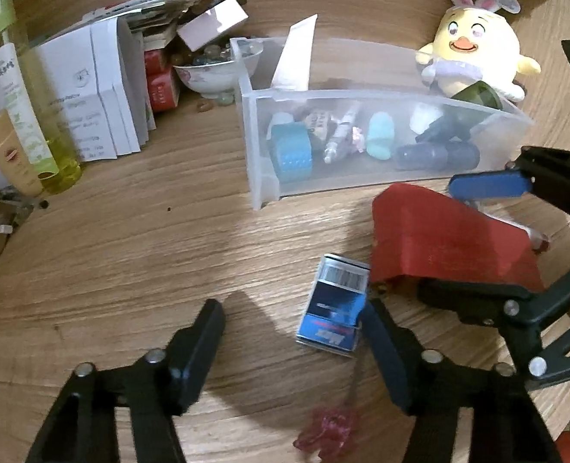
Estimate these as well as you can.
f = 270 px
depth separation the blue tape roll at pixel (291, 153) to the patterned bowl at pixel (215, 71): 8.5 centimetres
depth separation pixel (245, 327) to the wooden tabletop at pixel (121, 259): 2.3 centimetres
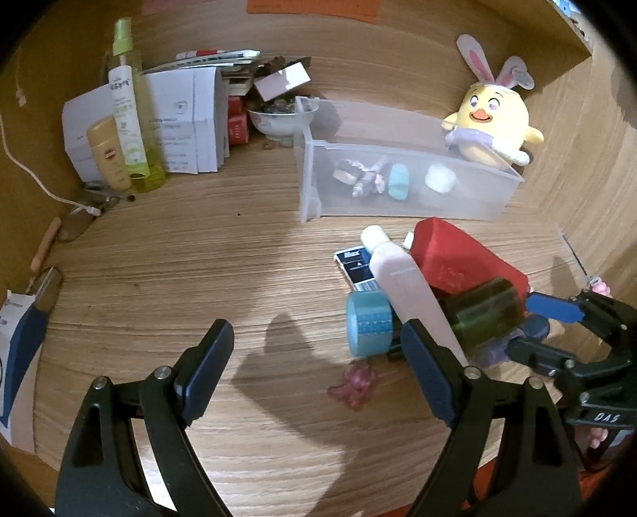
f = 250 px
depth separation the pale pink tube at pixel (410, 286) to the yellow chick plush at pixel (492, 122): 14.6 centimetres
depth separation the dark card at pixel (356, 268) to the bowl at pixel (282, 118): 10.5 centimetres
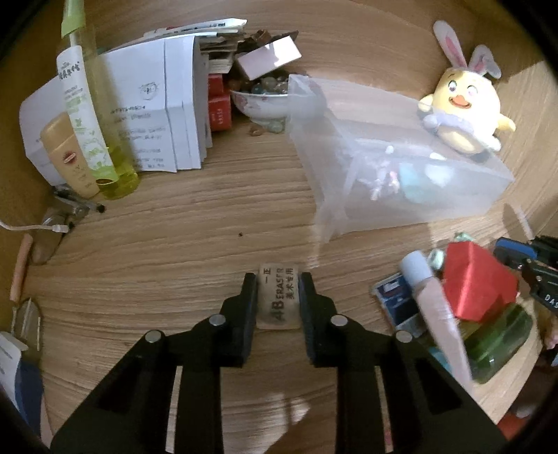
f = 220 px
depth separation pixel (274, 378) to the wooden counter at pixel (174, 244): 5.0 centimetres
